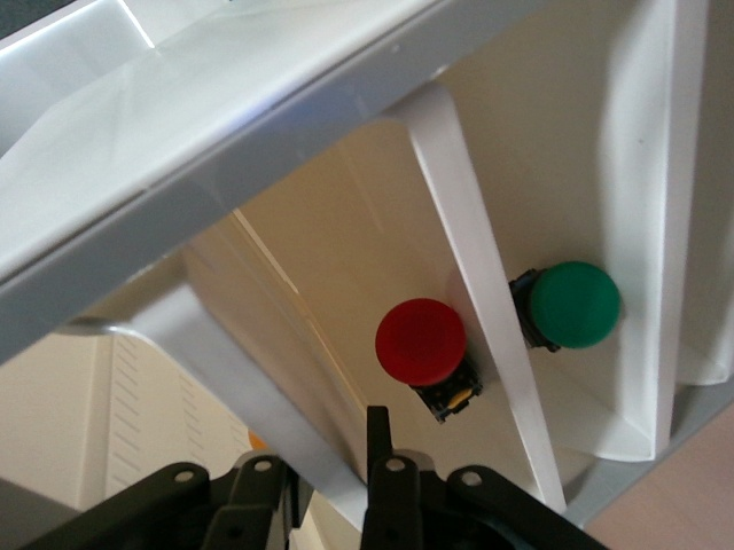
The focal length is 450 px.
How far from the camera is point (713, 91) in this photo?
0.552ft

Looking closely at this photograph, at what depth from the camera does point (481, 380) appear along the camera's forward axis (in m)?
0.209

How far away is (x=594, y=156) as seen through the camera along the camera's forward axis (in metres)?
0.159

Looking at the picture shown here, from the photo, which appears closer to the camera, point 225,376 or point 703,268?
point 225,376

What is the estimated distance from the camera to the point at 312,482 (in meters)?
0.122

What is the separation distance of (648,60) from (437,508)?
13.0cm

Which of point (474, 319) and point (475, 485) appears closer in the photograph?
point (475, 485)

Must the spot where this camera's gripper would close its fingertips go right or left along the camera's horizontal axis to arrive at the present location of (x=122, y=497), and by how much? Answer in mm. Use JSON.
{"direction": "left", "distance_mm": 47}

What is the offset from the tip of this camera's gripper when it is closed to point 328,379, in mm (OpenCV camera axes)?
(-6, -23, 12)

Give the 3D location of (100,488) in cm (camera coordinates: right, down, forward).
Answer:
(-8.6, 6.7, 14.1)

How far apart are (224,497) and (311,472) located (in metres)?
0.023

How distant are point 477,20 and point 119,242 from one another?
0.073 metres

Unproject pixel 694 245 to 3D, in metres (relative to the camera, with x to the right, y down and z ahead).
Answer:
(0.167, -0.018, 0.227)

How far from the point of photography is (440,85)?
0.090 metres

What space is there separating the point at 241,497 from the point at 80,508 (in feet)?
0.204

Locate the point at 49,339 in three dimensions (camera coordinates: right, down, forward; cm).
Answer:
(-11.5, 2.1, 15.7)

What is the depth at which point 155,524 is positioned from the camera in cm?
9.5

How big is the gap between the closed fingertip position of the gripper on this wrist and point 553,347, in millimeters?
113

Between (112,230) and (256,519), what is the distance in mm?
62

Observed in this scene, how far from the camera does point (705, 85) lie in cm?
16.6

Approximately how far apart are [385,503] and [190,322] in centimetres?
5.6

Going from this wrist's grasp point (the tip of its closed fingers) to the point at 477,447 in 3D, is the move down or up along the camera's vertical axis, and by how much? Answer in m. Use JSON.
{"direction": "down", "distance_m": 0.046}

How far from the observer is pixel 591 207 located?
17.8 centimetres

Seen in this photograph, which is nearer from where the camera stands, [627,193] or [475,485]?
[475,485]

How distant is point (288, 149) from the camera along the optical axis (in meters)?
0.076

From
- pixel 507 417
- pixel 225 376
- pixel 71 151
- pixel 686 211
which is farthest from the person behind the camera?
pixel 507 417

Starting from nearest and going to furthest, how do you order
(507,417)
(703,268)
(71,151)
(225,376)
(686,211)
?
(225,376) < (71,151) < (686,211) < (507,417) < (703,268)
